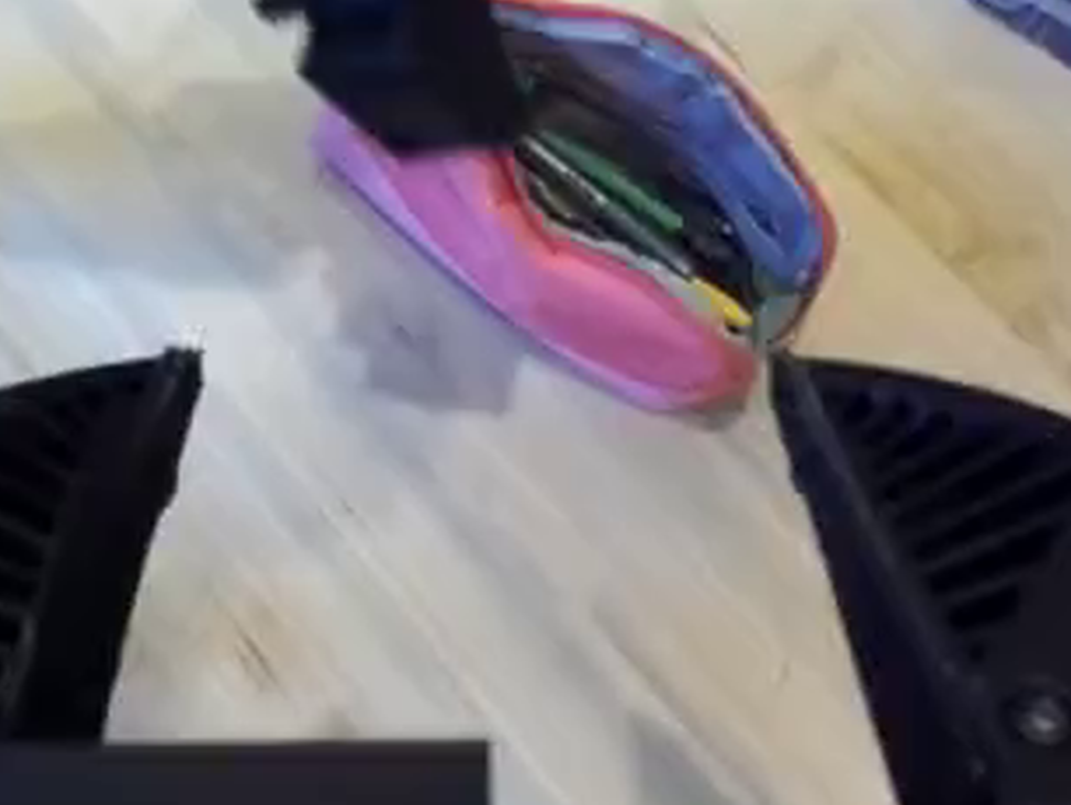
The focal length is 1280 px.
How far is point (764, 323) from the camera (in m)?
0.514
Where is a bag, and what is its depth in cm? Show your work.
Pixel: (603, 285)
Opposite edges: (492, 306), (698, 50)
Apparent size = √((698 − 492)² + (306 − 50)²) = 329 px
Real size ≈ 13.0 cm
Distance = focal length × real size / apparent size = 1280 × 13.0 / 329 = 50.6 cm
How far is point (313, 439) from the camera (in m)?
0.526
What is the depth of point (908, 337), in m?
0.564
